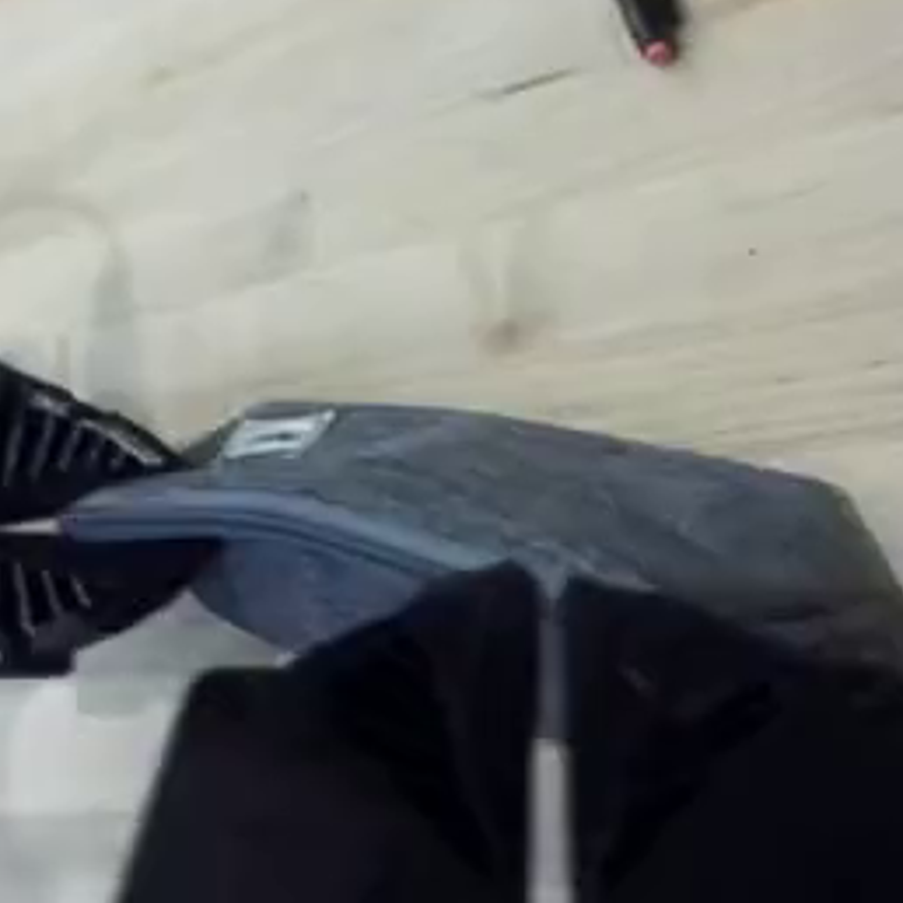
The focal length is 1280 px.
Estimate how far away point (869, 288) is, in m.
0.345
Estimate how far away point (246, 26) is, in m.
0.486
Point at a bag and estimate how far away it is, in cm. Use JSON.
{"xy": [526, 509], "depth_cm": 29.1}
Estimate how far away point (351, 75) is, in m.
0.454
